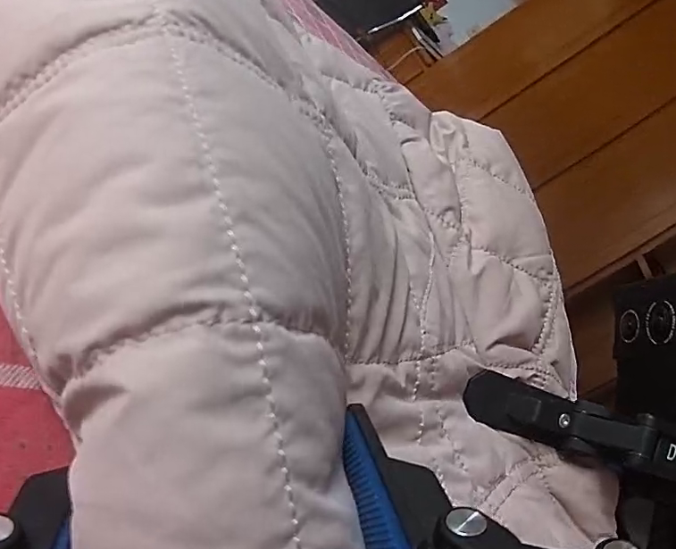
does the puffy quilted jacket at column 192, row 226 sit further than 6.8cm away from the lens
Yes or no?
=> Yes.
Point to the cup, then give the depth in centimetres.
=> Not in the image.
